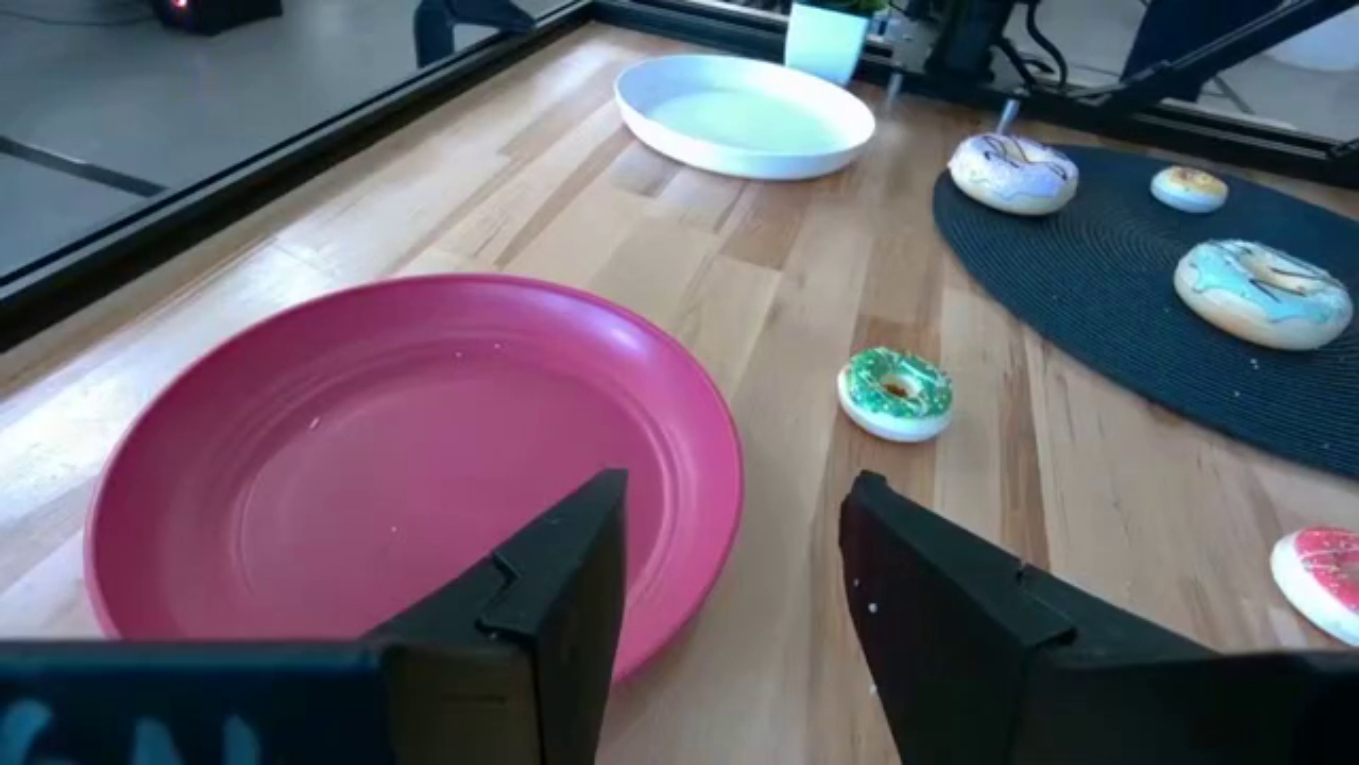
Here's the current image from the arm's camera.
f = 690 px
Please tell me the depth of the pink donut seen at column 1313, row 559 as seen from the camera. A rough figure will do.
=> Roughly 25 cm.
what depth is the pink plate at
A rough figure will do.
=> Roughly 26 cm.
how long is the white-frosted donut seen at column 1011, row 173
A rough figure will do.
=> Roughly 8 cm.
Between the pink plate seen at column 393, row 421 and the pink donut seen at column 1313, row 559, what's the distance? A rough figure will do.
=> Roughly 35 cm.
